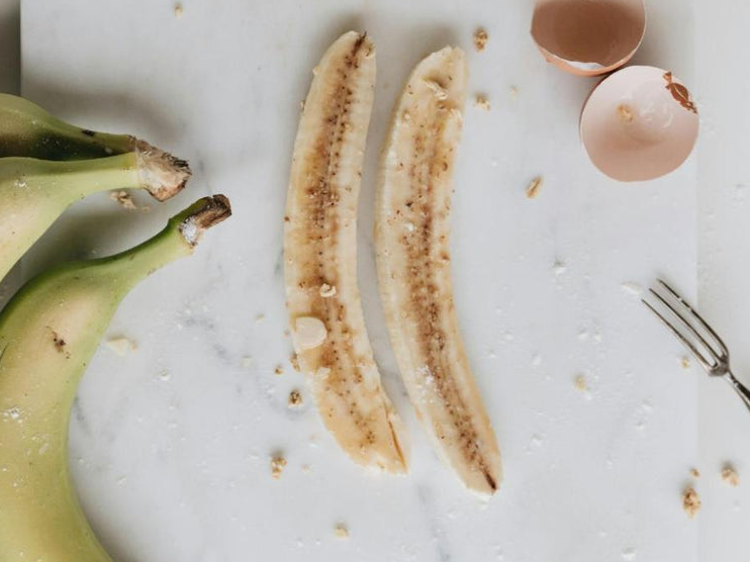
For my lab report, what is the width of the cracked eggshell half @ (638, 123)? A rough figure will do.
About 4 cm
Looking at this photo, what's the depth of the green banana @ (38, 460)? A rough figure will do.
About 49 cm
